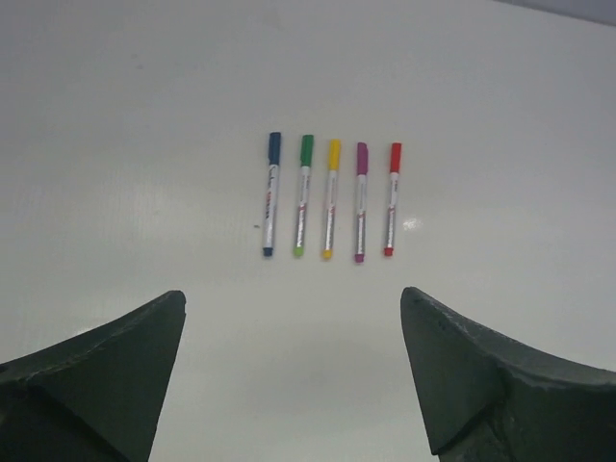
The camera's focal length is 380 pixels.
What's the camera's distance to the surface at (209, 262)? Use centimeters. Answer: Approx. 37.0 cm
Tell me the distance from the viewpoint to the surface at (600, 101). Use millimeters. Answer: Approx. 562 mm
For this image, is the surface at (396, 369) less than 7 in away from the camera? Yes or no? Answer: No
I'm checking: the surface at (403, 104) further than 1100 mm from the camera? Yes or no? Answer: No
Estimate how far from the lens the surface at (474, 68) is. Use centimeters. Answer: Approx. 52.3 cm
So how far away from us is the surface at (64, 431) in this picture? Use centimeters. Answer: Approx. 7.3 cm
